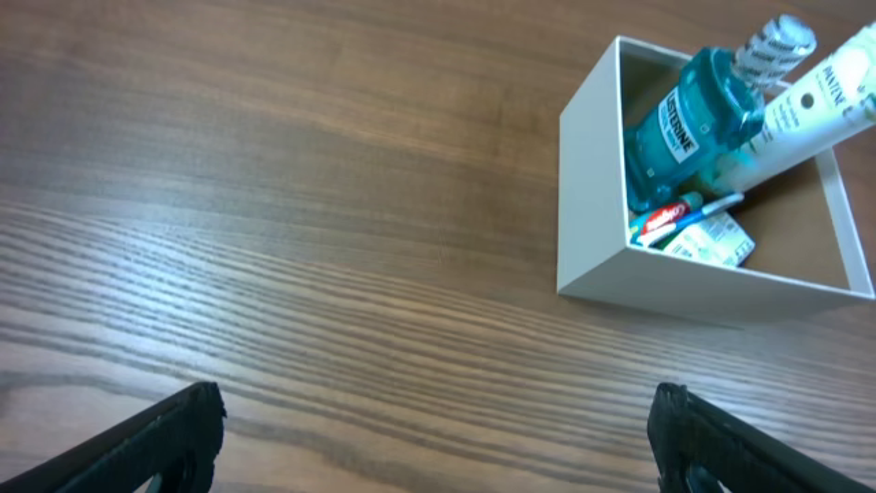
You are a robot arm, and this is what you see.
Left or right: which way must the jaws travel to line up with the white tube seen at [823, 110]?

Confirmed: right.

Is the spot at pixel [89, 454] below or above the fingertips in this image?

The spot at pixel [89, 454] appears below the fingertips in the image.

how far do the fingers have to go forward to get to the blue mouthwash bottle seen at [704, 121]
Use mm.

248 mm or so.

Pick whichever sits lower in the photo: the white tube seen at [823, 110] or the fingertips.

The fingertips are lower in the photo.

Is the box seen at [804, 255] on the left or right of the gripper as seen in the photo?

Right, judging by the image.

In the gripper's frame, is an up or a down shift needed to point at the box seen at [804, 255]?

Move down.

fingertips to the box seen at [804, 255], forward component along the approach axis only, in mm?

241 mm in the pointing direction.

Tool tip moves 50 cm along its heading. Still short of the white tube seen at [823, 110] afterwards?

no

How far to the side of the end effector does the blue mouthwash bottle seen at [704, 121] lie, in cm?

18.7 cm to the right or so.

